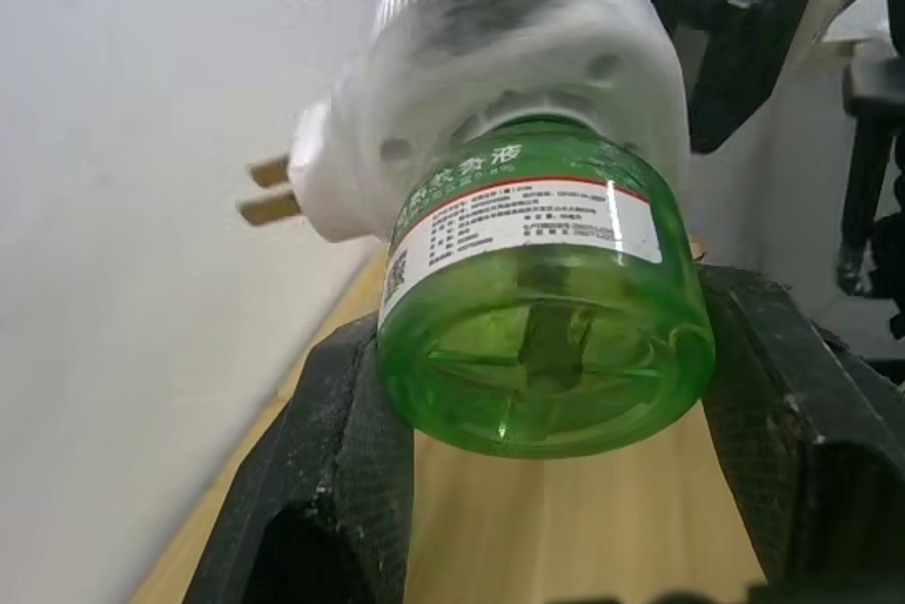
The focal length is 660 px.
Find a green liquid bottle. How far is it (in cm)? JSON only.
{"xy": [518, 370], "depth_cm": 8.3}
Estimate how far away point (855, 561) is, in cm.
6.4
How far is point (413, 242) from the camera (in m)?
0.083
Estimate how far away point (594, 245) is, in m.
0.073
